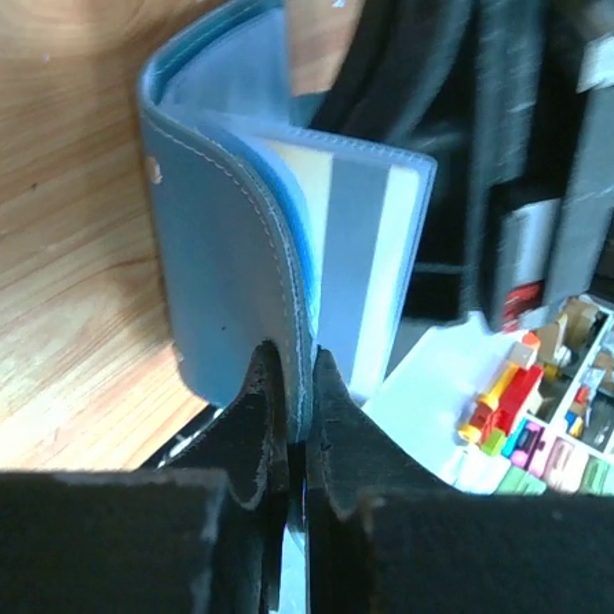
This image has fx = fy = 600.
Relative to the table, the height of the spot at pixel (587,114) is 10.4 centimetres.
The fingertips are 6.3 centimetres off the table.
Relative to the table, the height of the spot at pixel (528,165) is 9.4 centimetres.
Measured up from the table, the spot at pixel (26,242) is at 0.0 centimetres.
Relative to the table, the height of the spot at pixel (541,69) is 9.3 centimetres.
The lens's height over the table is 12.5 centimetres.
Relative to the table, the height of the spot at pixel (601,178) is 10.9 centimetres.
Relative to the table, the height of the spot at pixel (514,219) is 9.6 centimetres.
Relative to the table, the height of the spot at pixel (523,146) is 9.3 centimetres.
